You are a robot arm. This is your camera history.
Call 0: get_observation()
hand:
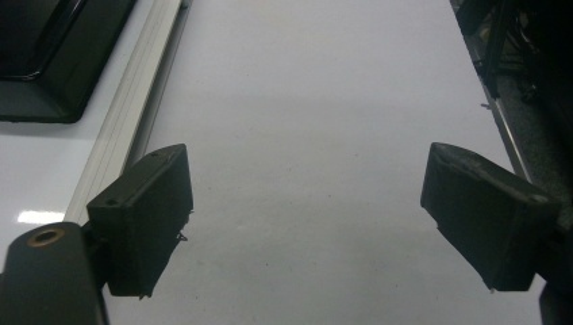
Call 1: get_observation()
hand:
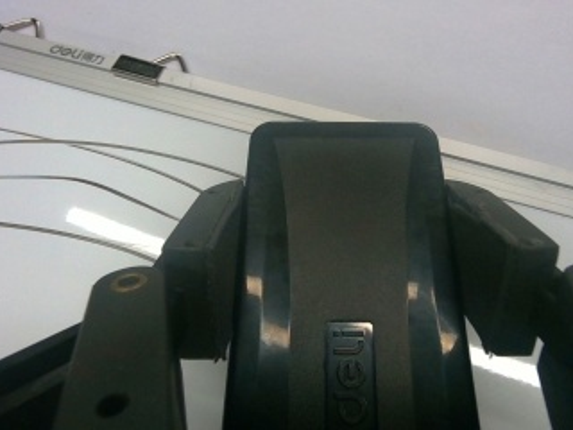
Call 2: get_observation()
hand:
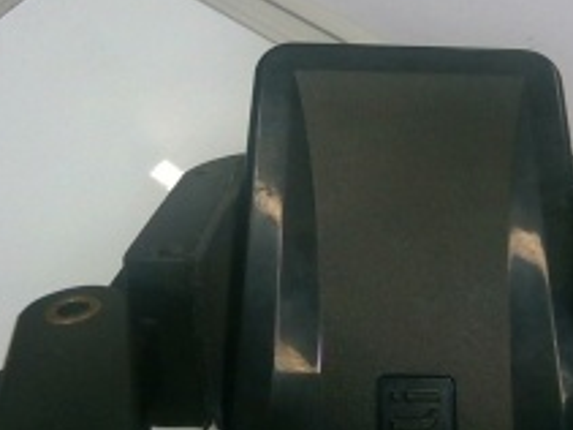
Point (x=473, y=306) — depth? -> 7.8 cm
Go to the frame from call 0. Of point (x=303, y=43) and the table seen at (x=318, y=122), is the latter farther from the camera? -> No
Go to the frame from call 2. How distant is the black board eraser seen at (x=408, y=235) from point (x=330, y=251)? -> 1.2 cm
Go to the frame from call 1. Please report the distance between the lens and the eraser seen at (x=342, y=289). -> 7.9 cm
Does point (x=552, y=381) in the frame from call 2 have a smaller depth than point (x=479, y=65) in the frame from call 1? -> Yes
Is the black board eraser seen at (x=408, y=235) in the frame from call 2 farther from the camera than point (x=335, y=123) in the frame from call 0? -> No
